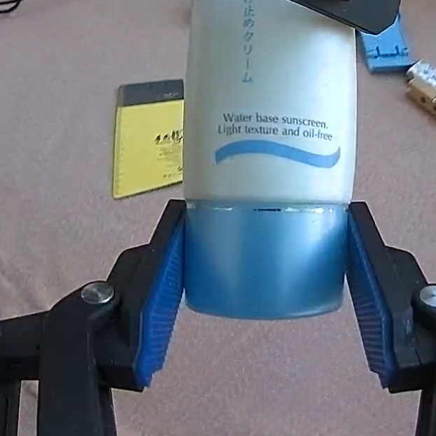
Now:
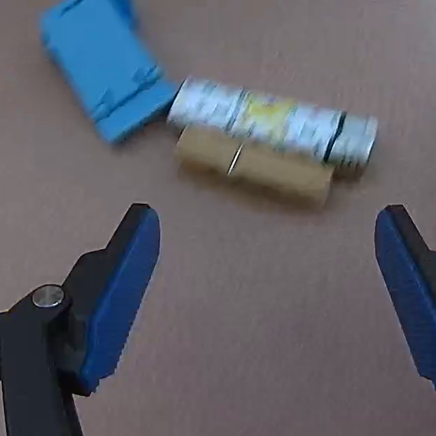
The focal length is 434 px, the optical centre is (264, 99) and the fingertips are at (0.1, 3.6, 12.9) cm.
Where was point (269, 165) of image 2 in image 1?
out of view
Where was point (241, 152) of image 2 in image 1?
out of view
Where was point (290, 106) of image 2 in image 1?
out of view
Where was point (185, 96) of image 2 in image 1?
[419, 65]
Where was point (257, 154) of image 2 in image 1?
out of view
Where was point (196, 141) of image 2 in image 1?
[419, 84]
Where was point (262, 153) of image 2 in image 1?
out of view
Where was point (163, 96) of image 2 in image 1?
[406, 62]
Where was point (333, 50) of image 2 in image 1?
out of view
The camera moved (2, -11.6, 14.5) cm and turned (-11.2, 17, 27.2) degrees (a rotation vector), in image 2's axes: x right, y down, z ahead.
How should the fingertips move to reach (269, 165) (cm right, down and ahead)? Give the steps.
Match in image 1: out of view, so can't triangulate
Depth ≈ 16.0 cm
Right of the camera = (x - centre x) · depth / focal length = (269 - 264) · 16.0 / 434 = 0.2 cm
Down from the camera = (y - centre y) · depth / focal length = (165 - 99) · 16.0 / 434 = 2.4 cm
Offset = (right, down, depth) - fingertips = (0.2, 2.4, 16.0) - (0.1, 3.6, 12.9) = (0.1, -1.2, 3.1) cm
Between the fingers? no
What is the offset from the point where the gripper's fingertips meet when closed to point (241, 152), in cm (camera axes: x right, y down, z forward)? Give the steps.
Match in image 1: out of view, so can't triangulate
Depth ≈ 16.3 cm
Right of the camera = (x - centre x) · depth / focal length = (241 - 264) · 16.3 / 434 = -0.9 cm
Down from the camera = (y - centre y) · depth / focal length = (152 - 99) · 16.3 / 434 = 2.0 cm
Offset = (right, down, depth) - fingertips = (-0.9, 2.0, 16.3) - (0.1, 3.6, 12.9) = (-1.0, -1.6, 3.4) cm
Between the fingers? no
